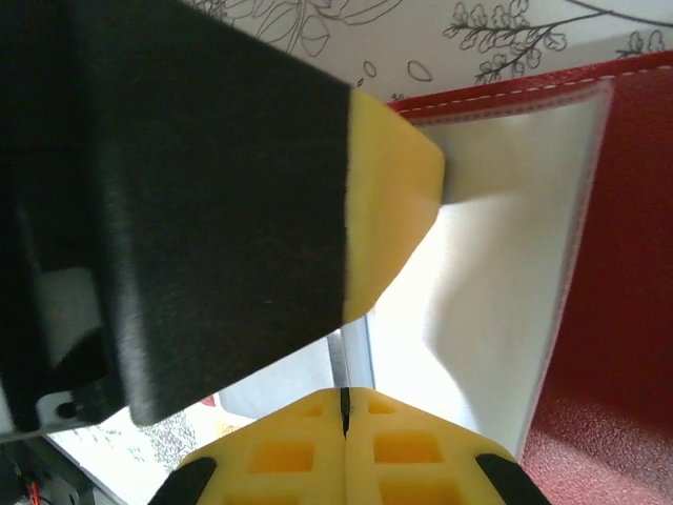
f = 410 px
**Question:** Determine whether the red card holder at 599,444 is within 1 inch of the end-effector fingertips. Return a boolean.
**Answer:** False

